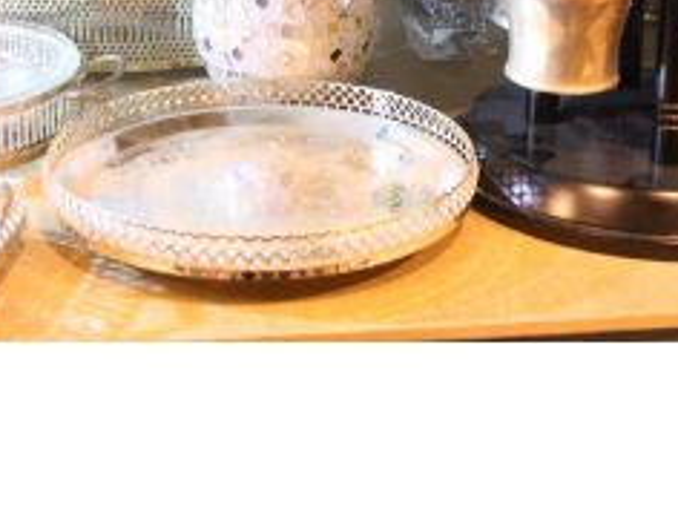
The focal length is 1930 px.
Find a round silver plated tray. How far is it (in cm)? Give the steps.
Pixel: (262, 179)
Opposite edges: (44, 179), (475, 173)
Apparent size = sqrt((475 - 44)^2 + (179 - 173)^2) = 431 px
Physical size: about 31.4 cm
Depth = focal length * physical size / apparent size = 1930 * 31.4 / 431 = 140.6 cm
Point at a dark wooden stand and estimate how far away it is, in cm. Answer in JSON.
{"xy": [659, 113], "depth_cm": 139.9}
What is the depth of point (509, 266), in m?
1.334
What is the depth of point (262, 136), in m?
1.472
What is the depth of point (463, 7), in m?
1.765
